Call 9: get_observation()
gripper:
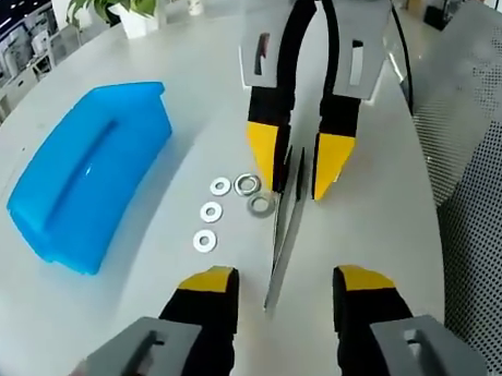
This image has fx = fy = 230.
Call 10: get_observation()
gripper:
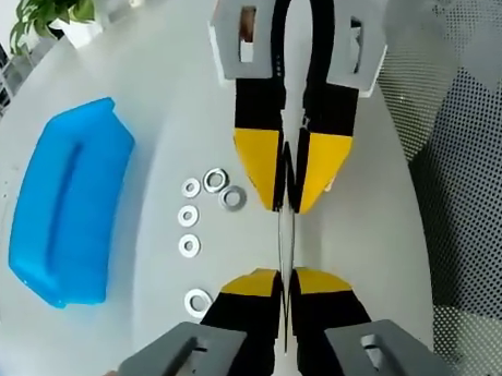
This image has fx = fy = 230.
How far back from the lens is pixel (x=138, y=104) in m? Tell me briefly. Measured from the camera, pixel (x=138, y=104) is 0.226 m away.
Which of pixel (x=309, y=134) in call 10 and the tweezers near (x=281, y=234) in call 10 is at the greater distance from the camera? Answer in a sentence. Seen from the camera, of pixel (x=309, y=134) in call 10 and the tweezers near (x=281, y=234) in call 10 the further one is the tweezers near (x=281, y=234) in call 10.
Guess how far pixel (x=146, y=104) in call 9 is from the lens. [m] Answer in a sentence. The distance from the camera to pixel (x=146, y=104) in call 9 is 0.165 m.
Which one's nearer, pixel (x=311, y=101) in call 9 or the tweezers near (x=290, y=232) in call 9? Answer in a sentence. Depth-wise, of pixel (x=311, y=101) in call 9 and the tweezers near (x=290, y=232) in call 9, the nearer is the tweezers near (x=290, y=232) in call 9.
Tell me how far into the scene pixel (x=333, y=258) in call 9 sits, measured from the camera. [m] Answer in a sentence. The estimated depth of pixel (x=333, y=258) in call 9 from the camera is 0.128 m.
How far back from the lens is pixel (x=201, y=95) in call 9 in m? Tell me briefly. Pixel (x=201, y=95) in call 9 is at a depth of 0.246 m.
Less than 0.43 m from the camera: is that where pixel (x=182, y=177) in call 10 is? Yes.
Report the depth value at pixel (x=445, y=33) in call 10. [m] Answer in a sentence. Pixel (x=445, y=33) in call 10 has a depth from the camera of 0.114 m.
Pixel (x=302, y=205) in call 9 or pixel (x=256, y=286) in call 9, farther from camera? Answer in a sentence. Comparing pixel (x=302, y=205) in call 9 with pixel (x=256, y=286) in call 9, the object at greater depth is pixel (x=302, y=205) in call 9.
